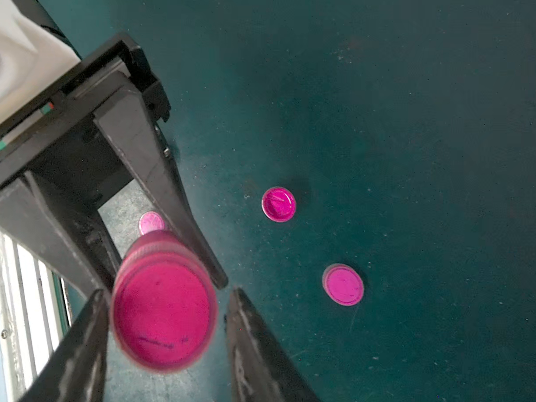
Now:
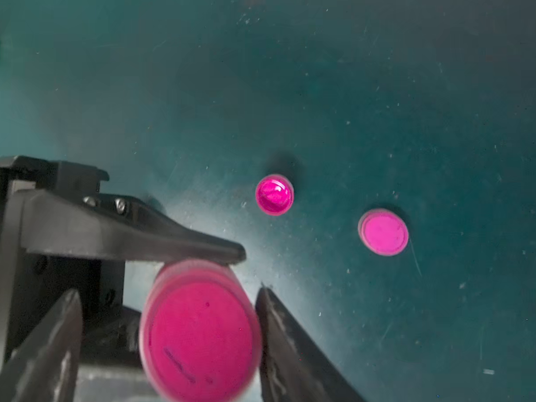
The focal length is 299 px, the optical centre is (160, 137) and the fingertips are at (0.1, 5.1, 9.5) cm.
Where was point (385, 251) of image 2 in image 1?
[336, 298]
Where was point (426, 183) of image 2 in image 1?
[398, 271]
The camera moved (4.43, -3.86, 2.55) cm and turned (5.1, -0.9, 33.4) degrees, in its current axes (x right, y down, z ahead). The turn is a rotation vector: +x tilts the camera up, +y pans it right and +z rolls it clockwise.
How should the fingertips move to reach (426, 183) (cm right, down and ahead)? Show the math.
In image 1: (398, 271)
Lens distortion: small, but non-square pixels can throw off triangulation
Depth: about 24.8 cm
Right of the camera: about 22.1 cm
Down from the camera: about 3.6 cm
Offset = (right, down, depth) - fingertips = (22.1, 3.6, 24.8) - (0.1, 5.1, 9.5) = (22.0, -1.5, 15.3) cm
Is that point where the fingertips would close? no
